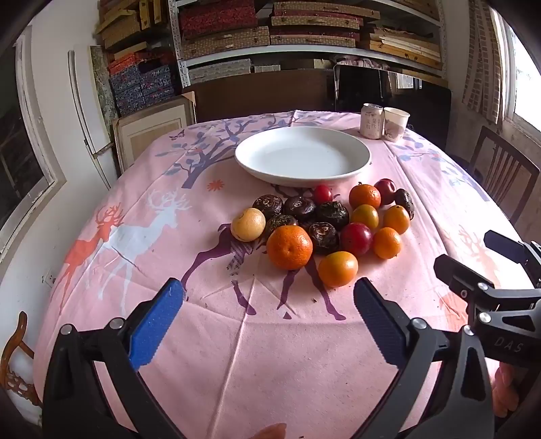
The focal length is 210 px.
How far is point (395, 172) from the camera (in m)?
0.347
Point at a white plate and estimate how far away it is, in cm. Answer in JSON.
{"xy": [290, 156], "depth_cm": 40.5}
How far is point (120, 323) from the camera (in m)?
0.061
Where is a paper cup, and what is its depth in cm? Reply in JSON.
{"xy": [395, 124], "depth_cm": 41.5}
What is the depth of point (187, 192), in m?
0.352
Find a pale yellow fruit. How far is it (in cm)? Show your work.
Pixel: (249, 226)
Opposite edges: (235, 237), (263, 214)
Span in pixels = sqrt((263 - 235)^2 + (237 - 214)^2) = 36 px
Actual span: about 4.3 cm
Depth = focal length * actual span / span in pixels = 210 * 4.3 / 36 = 25.1 cm
